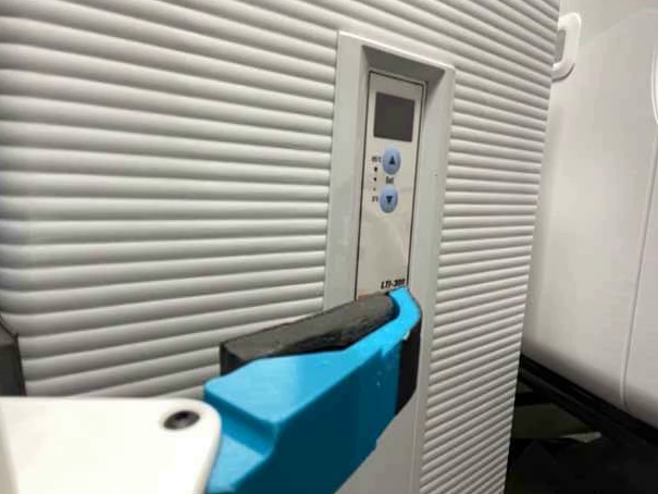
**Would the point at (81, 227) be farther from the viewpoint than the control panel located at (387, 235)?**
no

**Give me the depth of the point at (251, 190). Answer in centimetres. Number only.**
18.3

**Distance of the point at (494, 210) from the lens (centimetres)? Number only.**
28.2

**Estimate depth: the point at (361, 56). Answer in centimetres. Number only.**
20.3

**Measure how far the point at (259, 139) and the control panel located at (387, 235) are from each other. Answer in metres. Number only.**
0.082

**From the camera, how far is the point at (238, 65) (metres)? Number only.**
0.172

